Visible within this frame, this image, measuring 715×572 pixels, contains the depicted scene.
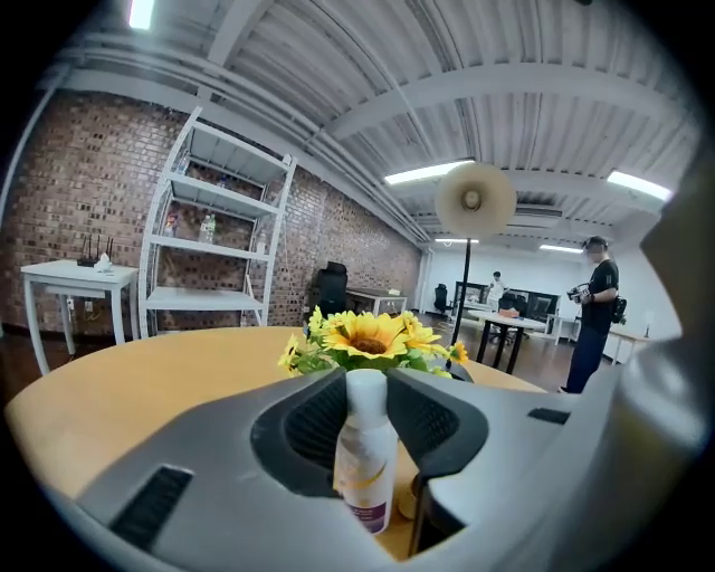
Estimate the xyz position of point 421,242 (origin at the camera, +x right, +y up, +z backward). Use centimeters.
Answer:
(195.9, 128.9, -537.3)

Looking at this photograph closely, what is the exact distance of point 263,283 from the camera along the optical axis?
1.921 metres

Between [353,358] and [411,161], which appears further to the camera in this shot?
[411,161]

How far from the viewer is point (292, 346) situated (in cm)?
17.1

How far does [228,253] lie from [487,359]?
3.509 metres

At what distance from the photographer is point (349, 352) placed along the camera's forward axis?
0.147 m

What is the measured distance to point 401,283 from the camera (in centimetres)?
494.9

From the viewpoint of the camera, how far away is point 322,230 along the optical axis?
254.1cm

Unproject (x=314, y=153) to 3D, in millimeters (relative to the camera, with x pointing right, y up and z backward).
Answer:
(-712, 1896, -2098)

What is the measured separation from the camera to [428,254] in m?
5.430

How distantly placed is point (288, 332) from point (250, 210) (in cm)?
141.3

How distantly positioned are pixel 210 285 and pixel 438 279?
561.7 cm

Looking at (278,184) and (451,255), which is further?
(451,255)

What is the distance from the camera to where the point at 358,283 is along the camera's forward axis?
3.376m

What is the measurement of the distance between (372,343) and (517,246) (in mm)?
5861

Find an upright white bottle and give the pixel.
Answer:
(365, 454)

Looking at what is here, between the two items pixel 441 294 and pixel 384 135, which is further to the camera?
pixel 441 294

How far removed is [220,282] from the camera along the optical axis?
1517 millimetres
